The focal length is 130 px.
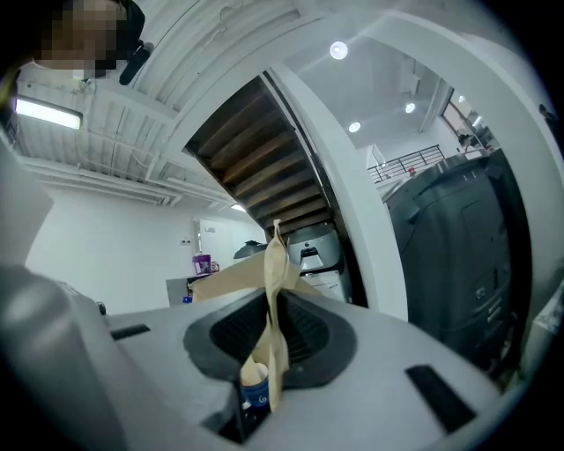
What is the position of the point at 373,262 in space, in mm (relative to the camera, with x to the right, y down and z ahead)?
(295, 111, 343)

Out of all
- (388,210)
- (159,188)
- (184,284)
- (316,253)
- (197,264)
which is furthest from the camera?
(159,188)

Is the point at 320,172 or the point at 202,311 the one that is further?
the point at 320,172

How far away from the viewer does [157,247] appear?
189.1 centimetres

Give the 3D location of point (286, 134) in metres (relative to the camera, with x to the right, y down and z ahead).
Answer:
(0.128, -1.039, 1.340)

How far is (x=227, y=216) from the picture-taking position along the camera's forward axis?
132.92 inches

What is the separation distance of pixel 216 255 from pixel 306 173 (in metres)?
2.46

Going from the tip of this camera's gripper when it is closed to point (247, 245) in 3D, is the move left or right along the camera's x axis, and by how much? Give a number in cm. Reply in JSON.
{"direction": "left", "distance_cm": 32.8}

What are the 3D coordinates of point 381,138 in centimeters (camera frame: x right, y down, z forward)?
(474.1, -390.6, 442.2)

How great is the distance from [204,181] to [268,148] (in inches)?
58.74

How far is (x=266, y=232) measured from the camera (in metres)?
2.58

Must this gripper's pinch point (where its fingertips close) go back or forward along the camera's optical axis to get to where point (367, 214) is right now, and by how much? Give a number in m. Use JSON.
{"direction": "forward", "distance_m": 0.259}

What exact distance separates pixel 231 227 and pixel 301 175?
2.36 metres

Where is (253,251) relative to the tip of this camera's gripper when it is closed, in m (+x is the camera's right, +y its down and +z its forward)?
(-0.240, 0.236, 1.342)

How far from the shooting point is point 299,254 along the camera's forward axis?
1.26 meters

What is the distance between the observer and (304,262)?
1216 mm

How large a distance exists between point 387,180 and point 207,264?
6857 millimetres

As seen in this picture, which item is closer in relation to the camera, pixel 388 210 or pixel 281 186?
pixel 388 210

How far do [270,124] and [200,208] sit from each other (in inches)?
94.16

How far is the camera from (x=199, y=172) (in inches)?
72.16

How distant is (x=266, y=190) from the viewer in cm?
195.2

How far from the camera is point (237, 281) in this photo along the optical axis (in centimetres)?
43.7

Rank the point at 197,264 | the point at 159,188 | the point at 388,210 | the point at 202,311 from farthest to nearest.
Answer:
the point at 159,188 → the point at 197,264 → the point at 388,210 → the point at 202,311

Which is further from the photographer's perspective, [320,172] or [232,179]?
[320,172]

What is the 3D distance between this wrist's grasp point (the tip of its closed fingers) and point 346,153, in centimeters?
50.8

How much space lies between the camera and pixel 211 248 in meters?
2.75

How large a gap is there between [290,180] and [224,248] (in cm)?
221.4
